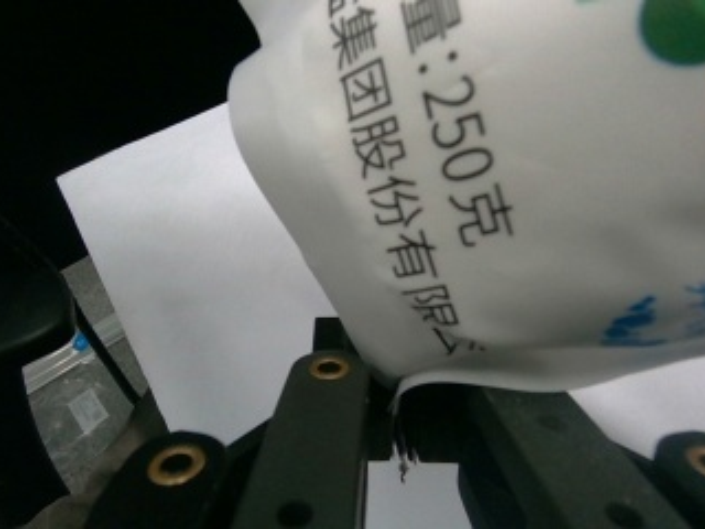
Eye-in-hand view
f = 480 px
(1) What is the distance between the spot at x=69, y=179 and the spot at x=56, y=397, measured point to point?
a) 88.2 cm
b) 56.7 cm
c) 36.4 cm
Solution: a) 88.2 cm
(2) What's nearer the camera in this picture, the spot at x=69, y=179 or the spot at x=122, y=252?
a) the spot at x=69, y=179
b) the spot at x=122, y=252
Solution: b) the spot at x=122, y=252
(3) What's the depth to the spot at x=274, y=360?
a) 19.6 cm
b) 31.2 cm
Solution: a) 19.6 cm
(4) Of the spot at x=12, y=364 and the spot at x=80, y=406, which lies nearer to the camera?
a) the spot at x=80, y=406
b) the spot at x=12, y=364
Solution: b) the spot at x=12, y=364
